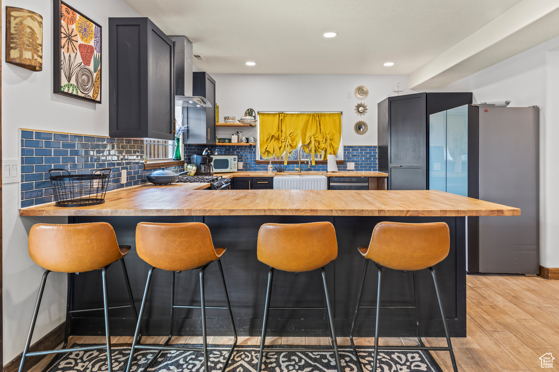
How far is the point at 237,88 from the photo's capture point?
5273 mm

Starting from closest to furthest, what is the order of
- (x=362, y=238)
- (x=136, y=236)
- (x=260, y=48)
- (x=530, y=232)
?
(x=136, y=236) < (x=362, y=238) < (x=530, y=232) < (x=260, y=48)

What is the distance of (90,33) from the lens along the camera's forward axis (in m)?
2.32

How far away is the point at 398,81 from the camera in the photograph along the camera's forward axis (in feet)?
17.2

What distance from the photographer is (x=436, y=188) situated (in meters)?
3.97

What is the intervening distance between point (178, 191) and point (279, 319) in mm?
1292

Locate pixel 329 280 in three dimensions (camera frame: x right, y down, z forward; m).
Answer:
(0.33, 0.62, 2.04)

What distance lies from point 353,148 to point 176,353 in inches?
168

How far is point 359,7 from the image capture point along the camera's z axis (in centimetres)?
288

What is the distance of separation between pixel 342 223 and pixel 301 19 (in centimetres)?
222

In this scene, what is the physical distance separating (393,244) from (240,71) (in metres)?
4.31

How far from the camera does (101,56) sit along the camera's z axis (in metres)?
2.48

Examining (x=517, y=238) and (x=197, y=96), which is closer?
(x=517, y=238)

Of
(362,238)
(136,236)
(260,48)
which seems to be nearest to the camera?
(136,236)

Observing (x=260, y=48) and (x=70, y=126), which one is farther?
(x=260, y=48)

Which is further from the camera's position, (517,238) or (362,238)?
(517,238)

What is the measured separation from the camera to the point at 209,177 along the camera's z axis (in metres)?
3.84

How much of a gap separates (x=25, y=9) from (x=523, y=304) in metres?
4.03

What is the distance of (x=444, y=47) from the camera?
3.87 meters

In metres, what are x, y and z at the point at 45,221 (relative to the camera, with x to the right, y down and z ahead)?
(-1.44, 0.22, 1.89)

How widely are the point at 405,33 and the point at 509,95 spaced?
1.50 m

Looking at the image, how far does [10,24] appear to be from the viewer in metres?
1.64

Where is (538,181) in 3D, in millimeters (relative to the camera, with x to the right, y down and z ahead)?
(2757, -49, 3285)
